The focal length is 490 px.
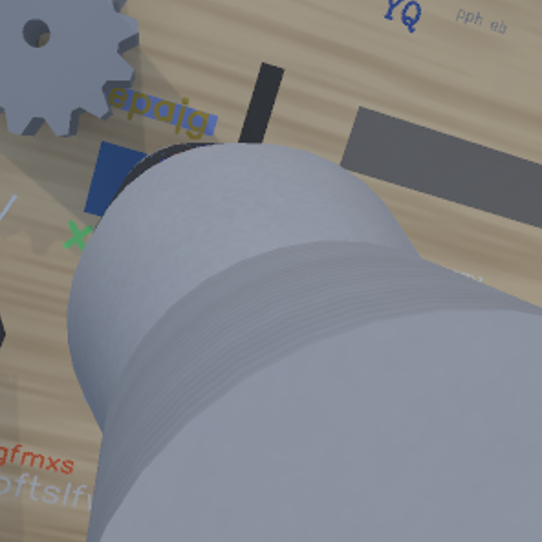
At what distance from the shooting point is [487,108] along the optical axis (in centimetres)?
15.2

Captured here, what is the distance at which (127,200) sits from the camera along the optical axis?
49 mm

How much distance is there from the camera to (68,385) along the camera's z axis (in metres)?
0.14

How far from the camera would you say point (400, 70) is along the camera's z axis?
142 millimetres

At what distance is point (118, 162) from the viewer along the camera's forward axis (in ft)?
0.42

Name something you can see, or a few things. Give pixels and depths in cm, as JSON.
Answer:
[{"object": "gear", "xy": [17, 17], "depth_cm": 10.0}, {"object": "bottle", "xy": [365, 486], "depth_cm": 2.1}]

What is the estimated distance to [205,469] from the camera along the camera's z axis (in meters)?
0.02

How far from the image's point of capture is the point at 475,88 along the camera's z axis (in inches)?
5.88

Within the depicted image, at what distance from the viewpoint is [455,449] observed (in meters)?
0.02
